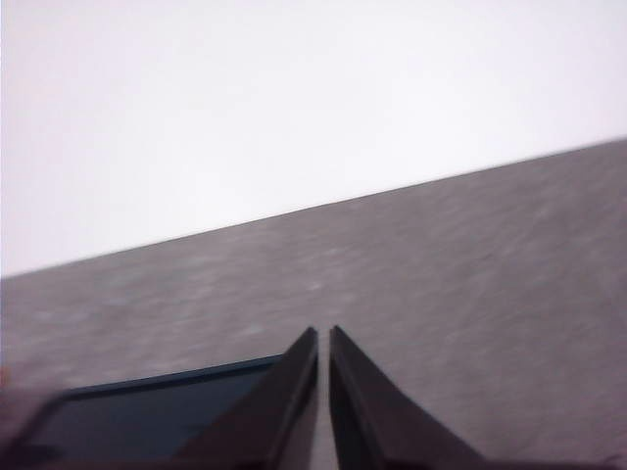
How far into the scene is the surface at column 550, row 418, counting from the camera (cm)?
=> 27.7
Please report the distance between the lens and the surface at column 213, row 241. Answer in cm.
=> 74.5
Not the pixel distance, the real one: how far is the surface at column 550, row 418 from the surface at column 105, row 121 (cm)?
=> 74.6
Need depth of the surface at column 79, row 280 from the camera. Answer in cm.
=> 73.9
